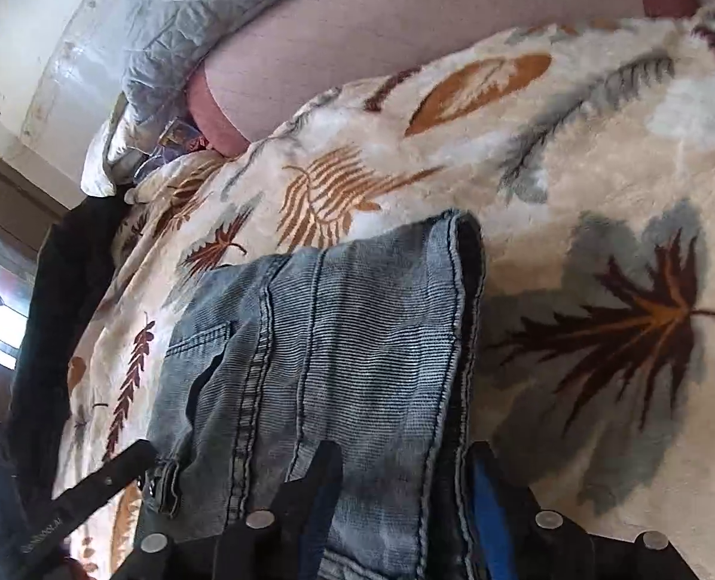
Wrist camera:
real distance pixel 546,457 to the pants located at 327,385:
9.5 cm
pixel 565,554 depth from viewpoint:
5.1 cm
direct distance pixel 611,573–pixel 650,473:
7.4 cm
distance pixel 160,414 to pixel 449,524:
20.4 cm
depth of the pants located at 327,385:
14.8 cm
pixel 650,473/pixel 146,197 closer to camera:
pixel 650,473
